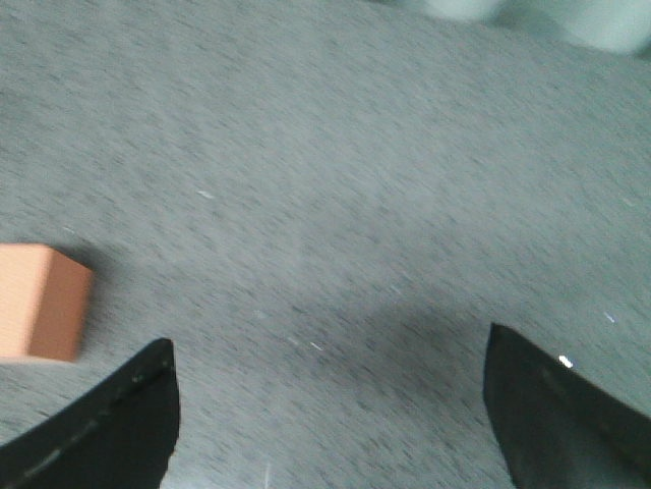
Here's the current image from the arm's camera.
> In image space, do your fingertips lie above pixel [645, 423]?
Yes.
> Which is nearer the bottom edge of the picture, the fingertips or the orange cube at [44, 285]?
The fingertips.
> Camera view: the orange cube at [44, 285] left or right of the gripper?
Left.
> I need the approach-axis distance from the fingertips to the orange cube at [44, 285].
0.14 metres.
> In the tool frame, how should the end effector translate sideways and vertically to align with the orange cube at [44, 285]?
Left by 0.15 metres, down by 0.05 metres.
